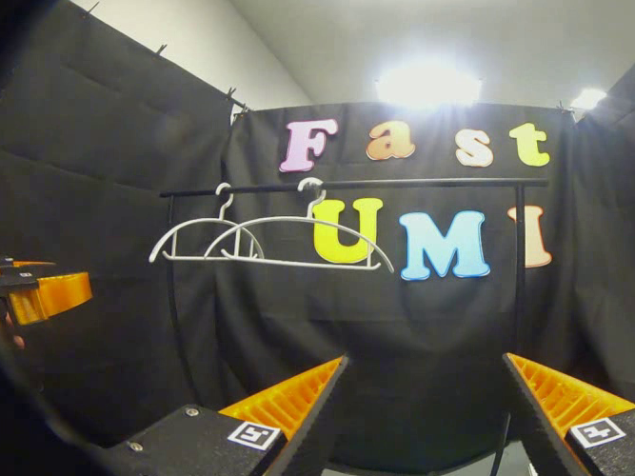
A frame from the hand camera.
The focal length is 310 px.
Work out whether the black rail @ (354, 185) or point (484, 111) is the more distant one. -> Point (484, 111)
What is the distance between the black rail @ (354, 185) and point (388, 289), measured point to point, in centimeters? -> 66.8 cm
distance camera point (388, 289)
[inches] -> 44.3 in
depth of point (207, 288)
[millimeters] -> 1314 mm
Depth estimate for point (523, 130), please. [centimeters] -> 115.6 cm
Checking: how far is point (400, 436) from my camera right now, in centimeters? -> 94.6 cm
